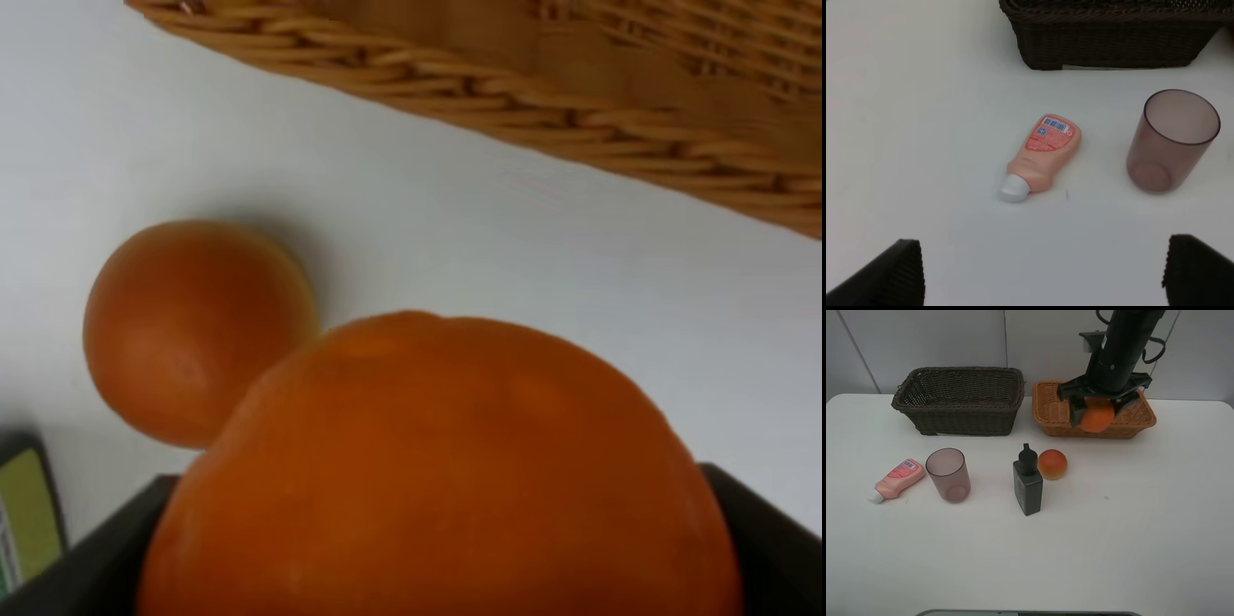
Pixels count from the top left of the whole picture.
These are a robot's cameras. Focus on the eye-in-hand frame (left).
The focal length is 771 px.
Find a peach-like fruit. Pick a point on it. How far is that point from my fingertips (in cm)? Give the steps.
Where the fingertips would meet: pixel (440, 511), depth ≈ 12.0 cm
Peach-like fruit: pixel (194, 327), depth ≈ 20.2 cm
Ahead = object depth - fingertip depth = 20.2 - 12.0 = 8.2 cm
Right of the fingertips ≈ -6.1 cm
Down from the fingertips ≈ -2.7 cm
Total distance = √(ahead² + right² + down²) = √(8.2² + (-6.1)² + (-2.7)²) = 10.6 cm
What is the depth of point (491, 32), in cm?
20.3
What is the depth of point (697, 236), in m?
0.25
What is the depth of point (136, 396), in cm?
20.6
